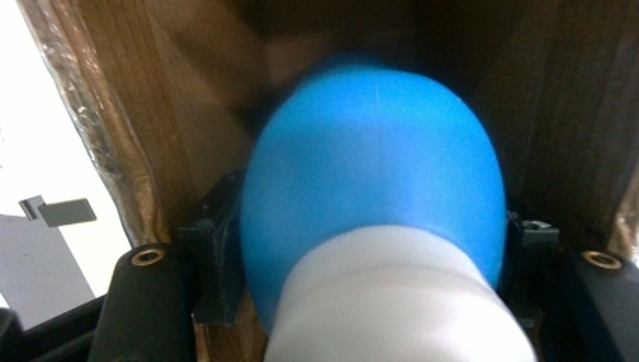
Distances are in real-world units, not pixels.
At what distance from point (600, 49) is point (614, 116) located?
0.59 inches

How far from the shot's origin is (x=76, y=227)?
28.1 centimetres

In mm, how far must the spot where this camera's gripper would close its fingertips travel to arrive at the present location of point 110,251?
271

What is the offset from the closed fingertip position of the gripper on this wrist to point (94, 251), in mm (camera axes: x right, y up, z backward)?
(-212, -55, -178)

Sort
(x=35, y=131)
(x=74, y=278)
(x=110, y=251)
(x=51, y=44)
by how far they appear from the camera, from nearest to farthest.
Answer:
(x=51, y=44), (x=35, y=131), (x=110, y=251), (x=74, y=278)

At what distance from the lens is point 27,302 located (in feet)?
3.808

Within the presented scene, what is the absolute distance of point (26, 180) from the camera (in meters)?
0.274

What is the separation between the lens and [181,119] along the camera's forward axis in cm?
7.5

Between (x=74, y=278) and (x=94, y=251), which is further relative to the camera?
(x=74, y=278)

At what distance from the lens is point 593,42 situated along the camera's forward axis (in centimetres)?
6.8

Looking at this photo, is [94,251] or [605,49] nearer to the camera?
[605,49]

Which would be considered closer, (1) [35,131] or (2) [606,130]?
(2) [606,130]

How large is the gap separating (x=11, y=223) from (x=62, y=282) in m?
0.252

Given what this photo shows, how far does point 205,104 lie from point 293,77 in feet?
0.396

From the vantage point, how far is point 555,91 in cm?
6.9

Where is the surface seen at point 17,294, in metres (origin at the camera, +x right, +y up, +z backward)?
(-1.063, -0.399, -1.144)

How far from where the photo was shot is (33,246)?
1.054 meters

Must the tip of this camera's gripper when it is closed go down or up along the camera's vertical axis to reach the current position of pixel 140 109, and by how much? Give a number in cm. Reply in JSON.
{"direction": "up", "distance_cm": 2.1}

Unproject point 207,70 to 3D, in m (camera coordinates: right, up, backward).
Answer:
(-0.035, 0.035, -0.101)

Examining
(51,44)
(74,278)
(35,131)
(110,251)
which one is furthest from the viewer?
(74,278)

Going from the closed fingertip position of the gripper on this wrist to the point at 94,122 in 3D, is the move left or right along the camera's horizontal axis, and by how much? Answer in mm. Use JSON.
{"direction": "left", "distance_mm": 48}

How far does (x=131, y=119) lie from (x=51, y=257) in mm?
1343

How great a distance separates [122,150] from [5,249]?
142.4 cm

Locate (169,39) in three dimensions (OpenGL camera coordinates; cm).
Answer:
(-3.7, 3.4, -7.9)

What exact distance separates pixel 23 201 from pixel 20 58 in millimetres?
136

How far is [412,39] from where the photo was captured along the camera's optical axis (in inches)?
7.46

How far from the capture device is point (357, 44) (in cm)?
19.4
